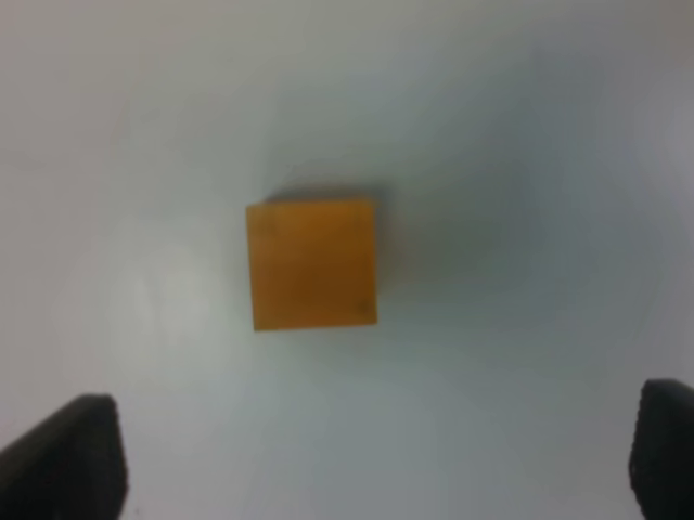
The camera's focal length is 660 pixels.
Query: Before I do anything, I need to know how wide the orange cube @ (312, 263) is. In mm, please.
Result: 38
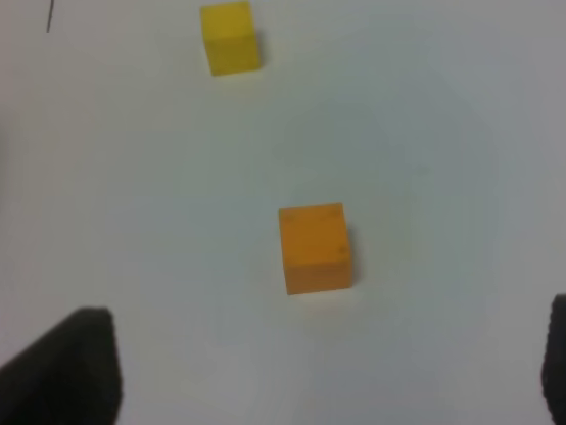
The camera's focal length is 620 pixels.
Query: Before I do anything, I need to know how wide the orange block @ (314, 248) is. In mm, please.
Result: 40
